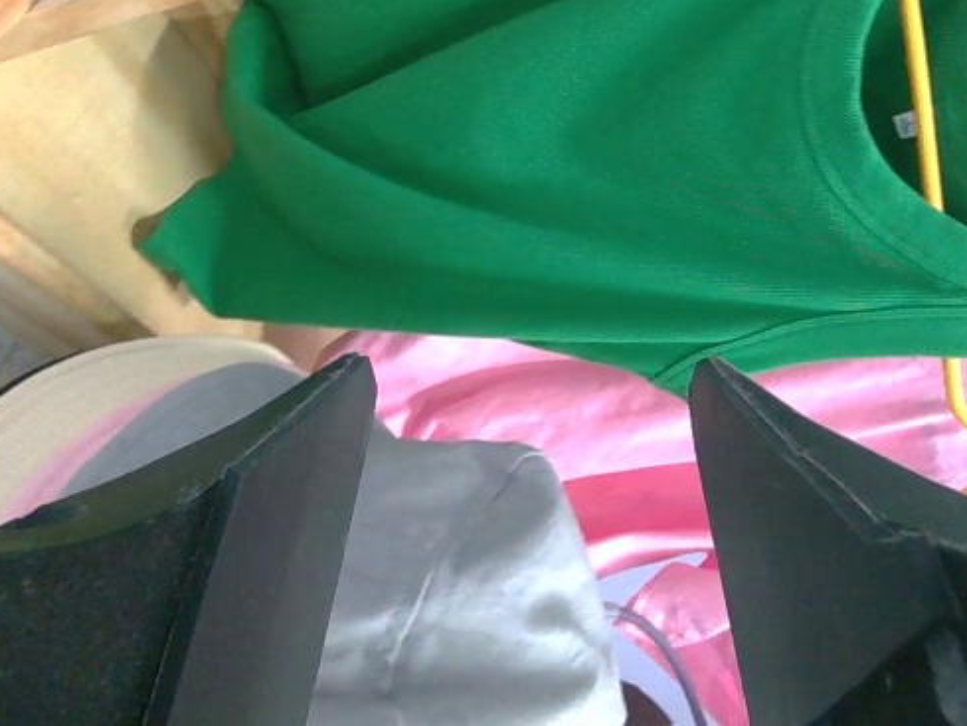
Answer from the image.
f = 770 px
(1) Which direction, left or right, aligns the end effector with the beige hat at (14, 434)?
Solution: Horizontally, the beige hat at (14, 434) is offset from the gripper to the left.
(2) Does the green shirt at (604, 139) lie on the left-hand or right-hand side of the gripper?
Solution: In the photo, the green shirt at (604, 139) is found to the right of the gripper.
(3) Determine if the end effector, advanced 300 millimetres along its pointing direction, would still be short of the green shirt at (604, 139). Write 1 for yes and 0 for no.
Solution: 0
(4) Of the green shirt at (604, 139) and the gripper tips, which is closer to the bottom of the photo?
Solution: The gripper tips are closer to the bottom edge than the green shirt at (604, 139).
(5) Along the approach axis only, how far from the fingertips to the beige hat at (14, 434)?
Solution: The approach-axis offset between the TCP and the beige hat at (14, 434) is 44 millimetres.
